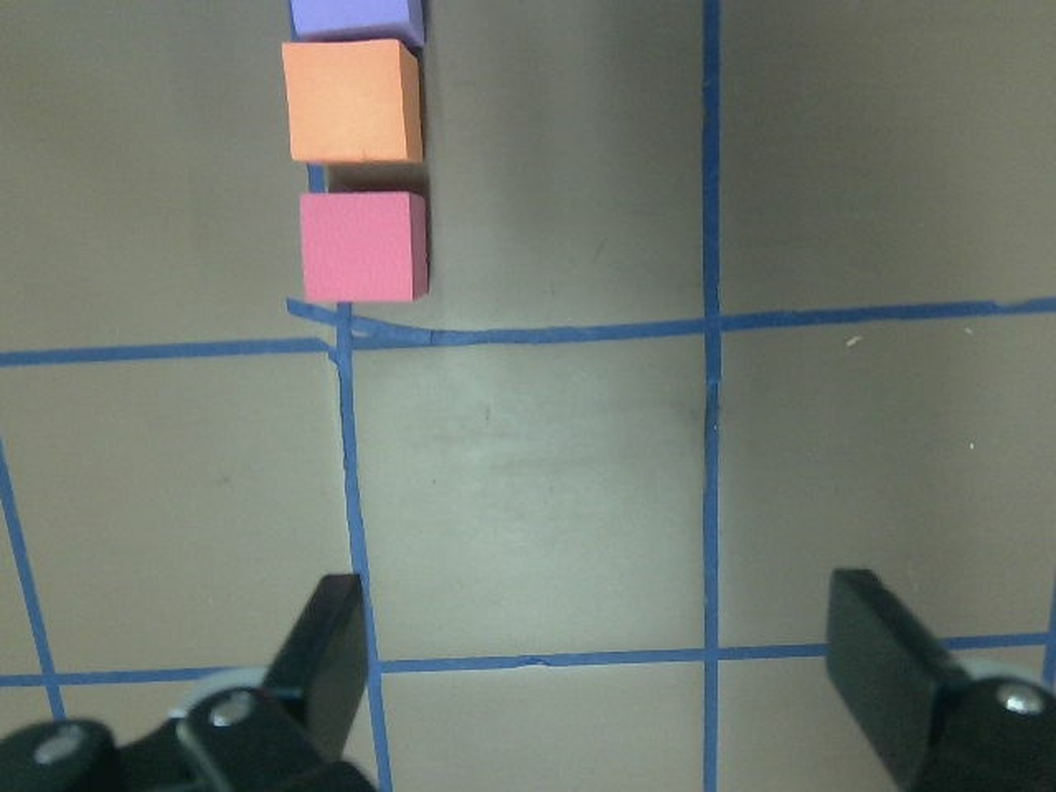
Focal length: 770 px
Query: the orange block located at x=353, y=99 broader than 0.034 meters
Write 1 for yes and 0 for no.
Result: 1
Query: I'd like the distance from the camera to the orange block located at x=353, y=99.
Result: Estimated at 400 millimeters.
